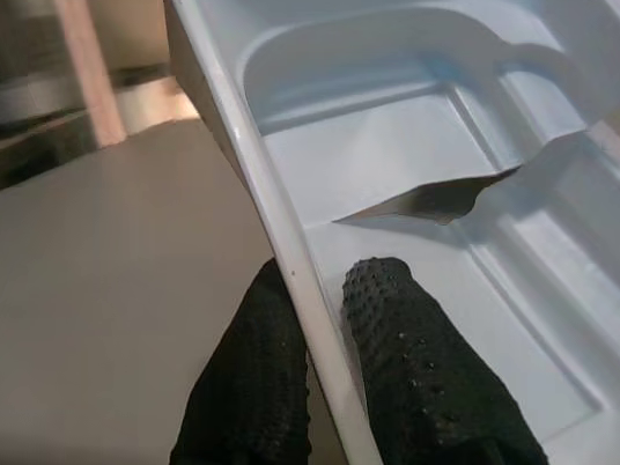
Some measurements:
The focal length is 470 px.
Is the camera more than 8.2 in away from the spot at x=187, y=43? No
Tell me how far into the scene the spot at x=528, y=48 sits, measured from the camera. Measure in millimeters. Roughly 155 mm
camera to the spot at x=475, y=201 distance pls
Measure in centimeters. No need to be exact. Roughly 15 cm
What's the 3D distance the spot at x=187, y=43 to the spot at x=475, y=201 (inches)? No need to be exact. Roughly 4 in
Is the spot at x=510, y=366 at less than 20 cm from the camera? Yes
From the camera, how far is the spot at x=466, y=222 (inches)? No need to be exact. Roughly 6 in
